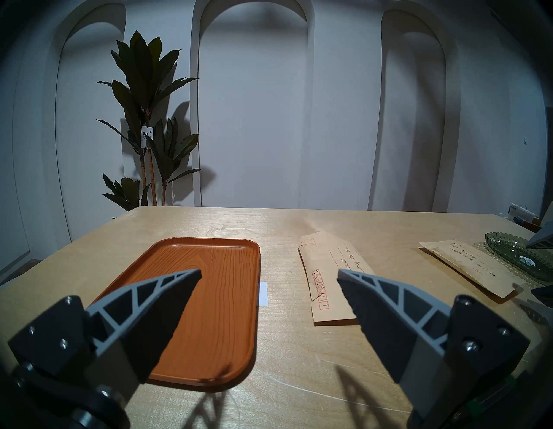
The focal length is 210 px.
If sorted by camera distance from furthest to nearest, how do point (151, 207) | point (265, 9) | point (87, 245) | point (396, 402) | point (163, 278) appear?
point (265, 9)
point (151, 207)
point (87, 245)
point (396, 402)
point (163, 278)

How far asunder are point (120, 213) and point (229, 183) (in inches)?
37.10

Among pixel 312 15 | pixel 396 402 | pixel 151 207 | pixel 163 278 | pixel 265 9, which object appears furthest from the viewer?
pixel 265 9

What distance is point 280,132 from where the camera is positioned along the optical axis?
5.027 feet

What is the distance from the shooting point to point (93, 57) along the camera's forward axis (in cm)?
121.9

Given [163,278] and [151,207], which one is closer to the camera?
[163,278]

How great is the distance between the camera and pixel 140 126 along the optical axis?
1.084 metres

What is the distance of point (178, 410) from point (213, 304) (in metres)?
0.109

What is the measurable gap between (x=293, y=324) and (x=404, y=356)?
15.1 cm

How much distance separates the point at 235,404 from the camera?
0.401ft

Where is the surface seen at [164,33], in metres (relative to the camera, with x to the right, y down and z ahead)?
(-0.694, -1.147, 1.114)

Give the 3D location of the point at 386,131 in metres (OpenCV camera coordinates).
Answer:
(0.927, -0.660, 1.607)

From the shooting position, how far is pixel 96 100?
1328mm

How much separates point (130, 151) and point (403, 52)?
2221 millimetres

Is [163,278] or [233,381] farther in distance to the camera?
[233,381]

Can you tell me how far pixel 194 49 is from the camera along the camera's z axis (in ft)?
4.077

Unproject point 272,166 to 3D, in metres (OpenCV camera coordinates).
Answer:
(0.001, -0.355, 1.597)

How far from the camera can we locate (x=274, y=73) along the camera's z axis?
1416mm

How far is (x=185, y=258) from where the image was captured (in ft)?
0.995

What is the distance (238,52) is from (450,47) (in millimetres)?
1794

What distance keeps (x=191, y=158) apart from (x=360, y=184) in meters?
1.226

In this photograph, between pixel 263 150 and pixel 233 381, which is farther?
pixel 263 150

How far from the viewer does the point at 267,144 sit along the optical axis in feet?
5.083
